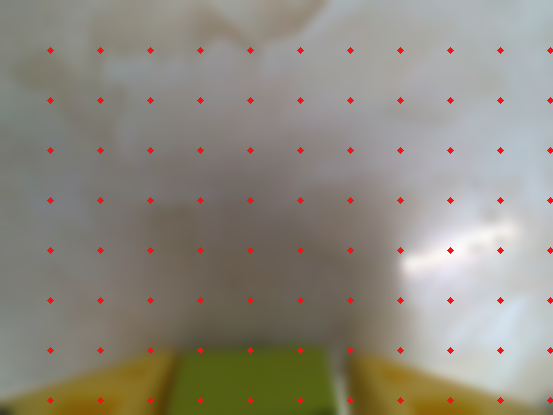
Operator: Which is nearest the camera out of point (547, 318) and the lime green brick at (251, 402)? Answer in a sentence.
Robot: Between the lime green brick at (251, 402) and point (547, 318), the nearer to the camera turns out to be the lime green brick at (251, 402).
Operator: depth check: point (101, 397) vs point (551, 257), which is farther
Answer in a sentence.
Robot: Looking at point (101, 397) and point (551, 257), the one further back is point (551, 257).
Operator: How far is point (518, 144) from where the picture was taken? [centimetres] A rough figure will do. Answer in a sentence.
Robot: From where the picture was taken, point (518, 144) is about 8 centimeters away.
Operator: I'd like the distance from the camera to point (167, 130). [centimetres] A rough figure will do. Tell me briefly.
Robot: The distance between the lens and point (167, 130) is 8 centimeters.
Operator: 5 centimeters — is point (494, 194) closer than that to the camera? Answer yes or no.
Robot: No
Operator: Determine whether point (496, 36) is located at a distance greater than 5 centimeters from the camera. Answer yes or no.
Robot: Yes
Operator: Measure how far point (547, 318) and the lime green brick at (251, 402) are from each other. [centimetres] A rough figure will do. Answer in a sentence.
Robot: distance from point (547, 318) to the lime green brick at (251, 402) is roughly 7 centimeters
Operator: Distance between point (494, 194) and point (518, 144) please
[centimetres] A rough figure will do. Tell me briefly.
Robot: The distance from point (494, 194) to point (518, 144) is 1 centimeter.
